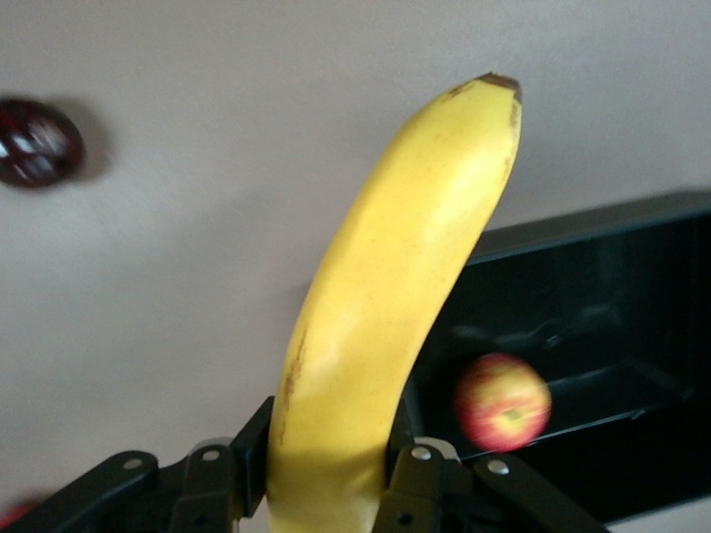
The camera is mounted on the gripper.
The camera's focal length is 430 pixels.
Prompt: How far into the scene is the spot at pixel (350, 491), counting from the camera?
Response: 12.5 centimetres, roughly.

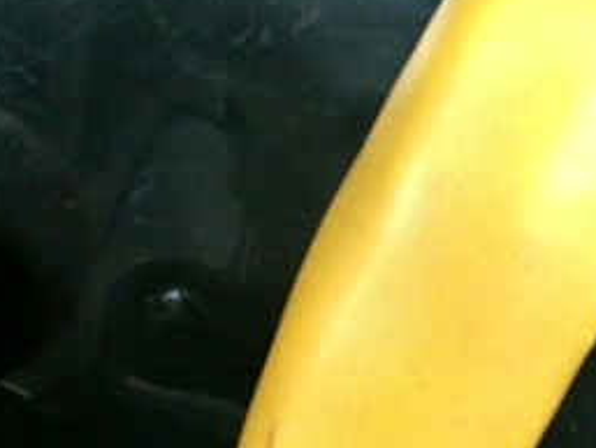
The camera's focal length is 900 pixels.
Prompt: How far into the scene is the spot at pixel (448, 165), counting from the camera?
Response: 10.9 centimetres, roughly.

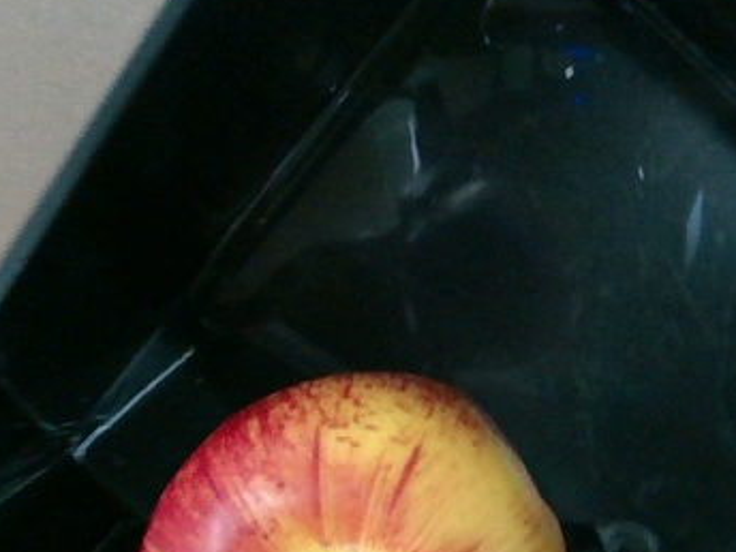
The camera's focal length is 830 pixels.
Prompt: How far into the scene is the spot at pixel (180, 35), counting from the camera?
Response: 12.4 centimetres, roughly.

